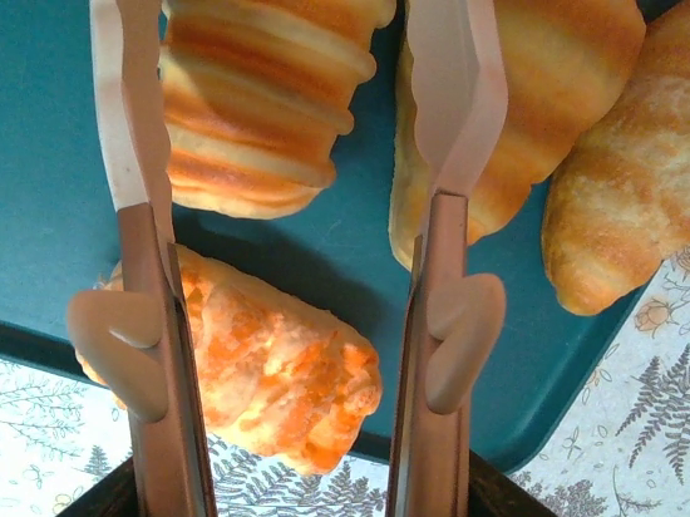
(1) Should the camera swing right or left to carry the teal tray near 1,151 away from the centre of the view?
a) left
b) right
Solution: b
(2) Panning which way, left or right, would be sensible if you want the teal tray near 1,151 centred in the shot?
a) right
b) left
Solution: b
